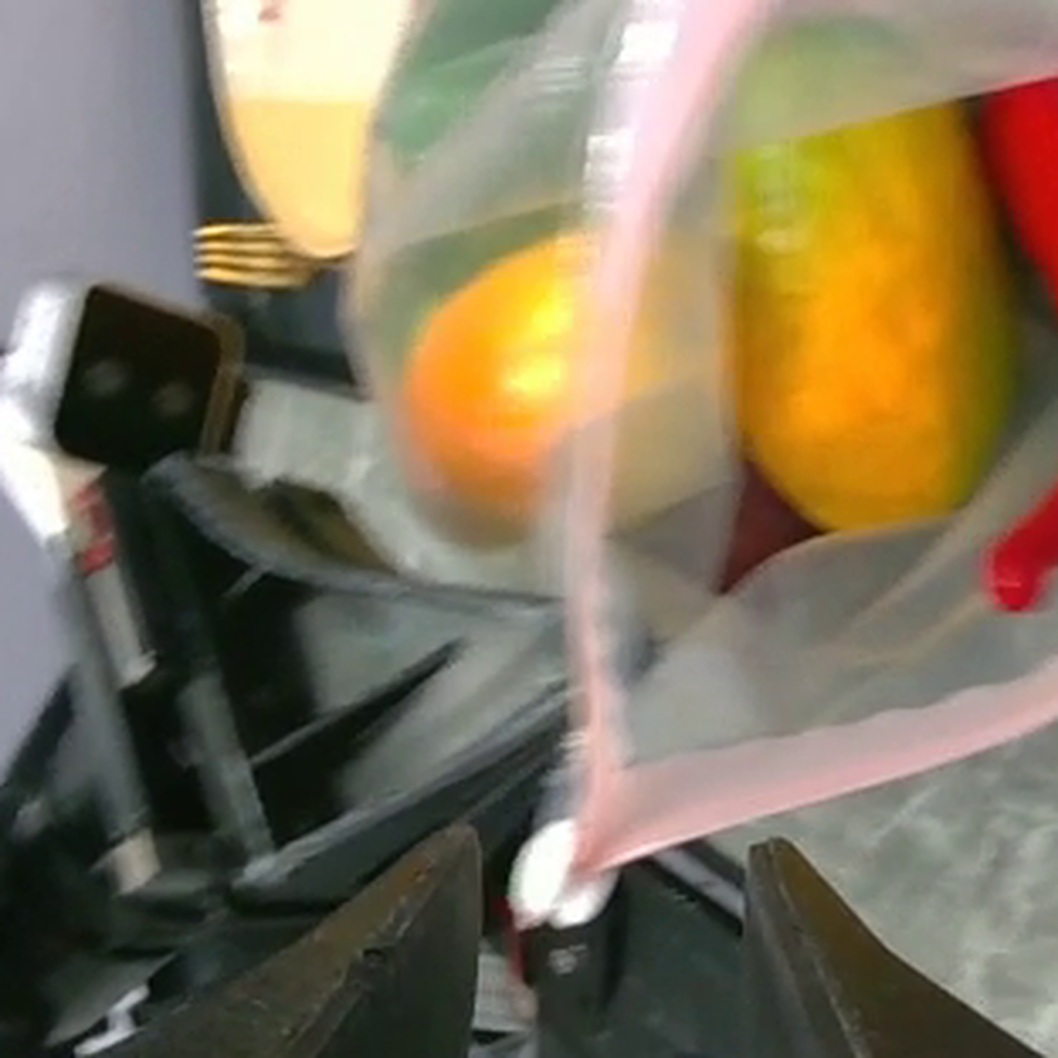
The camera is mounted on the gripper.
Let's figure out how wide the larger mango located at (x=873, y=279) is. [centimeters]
roughly 5.9 cm

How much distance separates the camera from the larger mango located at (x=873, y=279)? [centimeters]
25.7 cm.

